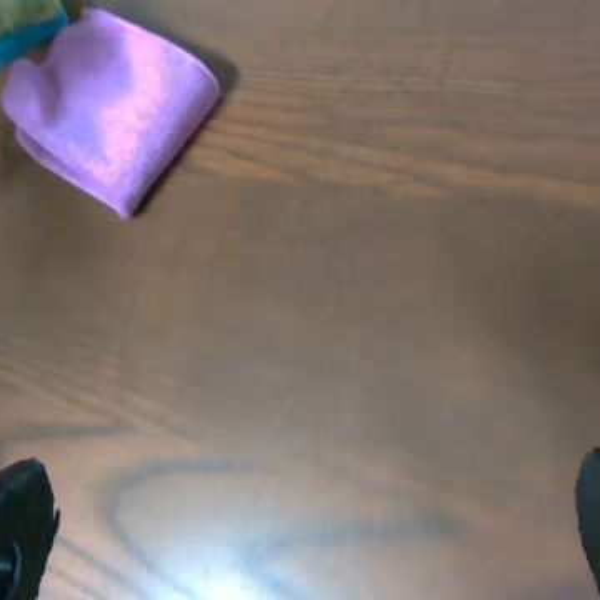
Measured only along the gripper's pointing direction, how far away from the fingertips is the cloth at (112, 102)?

336 mm

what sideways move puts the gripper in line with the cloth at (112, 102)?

138 mm to the left

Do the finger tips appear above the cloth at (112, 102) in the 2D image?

no

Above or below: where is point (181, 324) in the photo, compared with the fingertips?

above

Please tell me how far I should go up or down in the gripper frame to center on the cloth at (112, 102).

38 mm up

